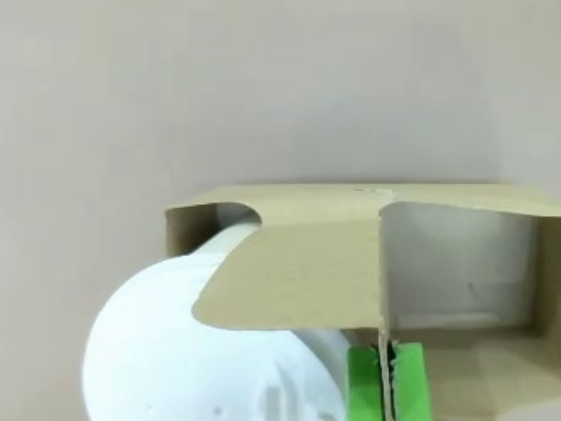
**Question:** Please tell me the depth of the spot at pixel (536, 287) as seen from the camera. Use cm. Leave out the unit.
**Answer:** 36

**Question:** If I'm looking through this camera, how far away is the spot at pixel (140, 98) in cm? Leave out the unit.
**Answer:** 39

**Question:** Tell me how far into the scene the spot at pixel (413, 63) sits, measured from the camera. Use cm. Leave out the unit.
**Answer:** 37

